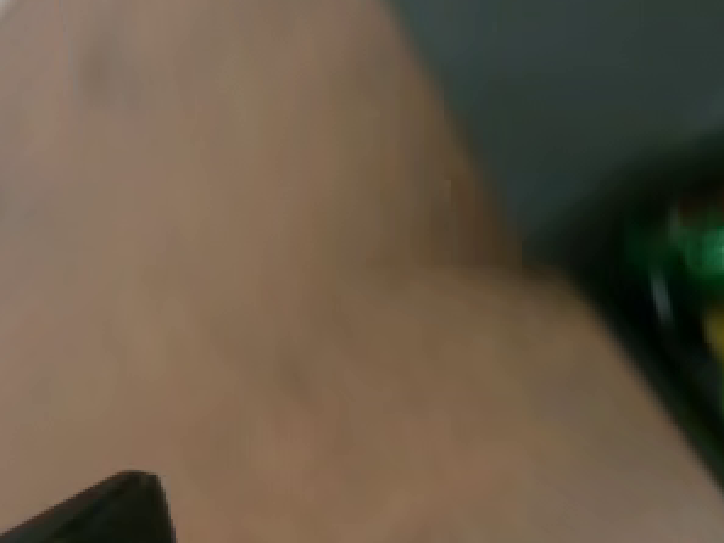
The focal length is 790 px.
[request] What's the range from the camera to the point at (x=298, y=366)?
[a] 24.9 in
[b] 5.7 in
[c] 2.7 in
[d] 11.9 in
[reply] d
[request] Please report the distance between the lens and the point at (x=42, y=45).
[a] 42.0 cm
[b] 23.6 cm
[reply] a
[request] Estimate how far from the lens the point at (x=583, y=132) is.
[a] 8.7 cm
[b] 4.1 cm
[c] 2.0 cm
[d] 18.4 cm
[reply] d
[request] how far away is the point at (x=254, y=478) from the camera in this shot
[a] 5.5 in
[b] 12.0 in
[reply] b
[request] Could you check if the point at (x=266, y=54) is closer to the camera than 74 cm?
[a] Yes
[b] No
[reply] a
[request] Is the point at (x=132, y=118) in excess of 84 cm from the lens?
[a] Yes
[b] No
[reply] b
